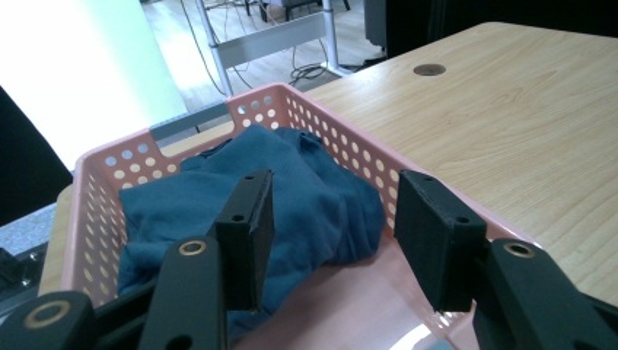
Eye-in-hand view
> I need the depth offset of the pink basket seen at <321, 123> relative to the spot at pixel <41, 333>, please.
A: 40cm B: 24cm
B
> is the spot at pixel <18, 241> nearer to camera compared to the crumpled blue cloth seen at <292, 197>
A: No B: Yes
A
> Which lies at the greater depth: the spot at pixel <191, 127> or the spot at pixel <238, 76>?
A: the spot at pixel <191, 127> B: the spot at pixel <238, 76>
B
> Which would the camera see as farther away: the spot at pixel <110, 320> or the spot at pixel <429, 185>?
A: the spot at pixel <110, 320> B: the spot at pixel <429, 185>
B
